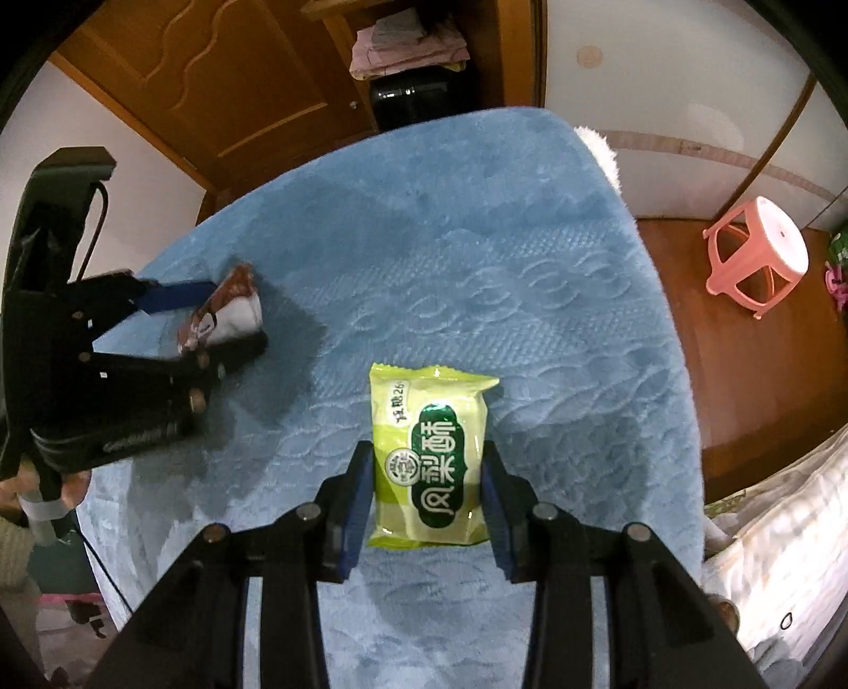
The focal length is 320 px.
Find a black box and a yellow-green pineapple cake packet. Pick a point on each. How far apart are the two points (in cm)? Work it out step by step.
Black box: at (418, 100), depth ≈ 58.0 cm
Yellow-green pineapple cake packet: at (432, 455), depth ≈ 10.7 cm
Difference in the image plane ≈ 66.0 cm
Depth difference = 58.0 - 10.7 = 47.3 cm
Straight-line distance = sqrt(difference in the image plane^2 + depth difference^2) = sqrt(66.0^2 + 47.3^2) = 81.2 cm
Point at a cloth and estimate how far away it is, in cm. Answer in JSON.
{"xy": [477, 238], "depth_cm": 14.8}
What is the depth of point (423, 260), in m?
0.152
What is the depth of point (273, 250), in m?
0.175
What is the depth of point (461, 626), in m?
0.118
